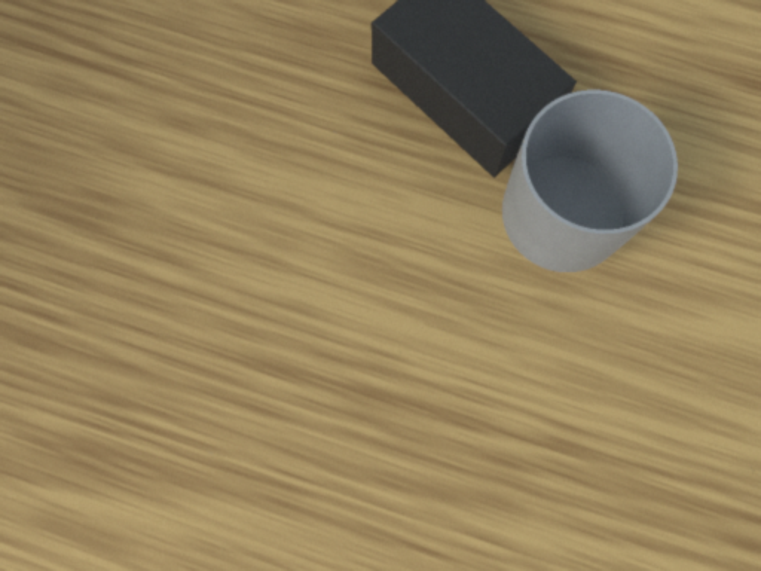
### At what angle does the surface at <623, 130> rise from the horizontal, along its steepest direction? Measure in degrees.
89°

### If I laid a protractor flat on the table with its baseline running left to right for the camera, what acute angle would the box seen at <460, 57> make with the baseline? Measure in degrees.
46°

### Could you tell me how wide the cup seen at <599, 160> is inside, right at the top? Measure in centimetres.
6.1 centimetres

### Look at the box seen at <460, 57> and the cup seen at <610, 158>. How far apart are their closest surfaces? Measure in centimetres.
0.5 centimetres

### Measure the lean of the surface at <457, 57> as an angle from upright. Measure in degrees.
90°

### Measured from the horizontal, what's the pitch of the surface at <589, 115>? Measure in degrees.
89°

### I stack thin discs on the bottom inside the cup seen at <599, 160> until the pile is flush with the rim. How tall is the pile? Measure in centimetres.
6.1 centimetres

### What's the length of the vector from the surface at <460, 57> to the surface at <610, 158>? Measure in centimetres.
8.7 centimetres

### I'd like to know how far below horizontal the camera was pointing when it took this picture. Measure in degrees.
75°

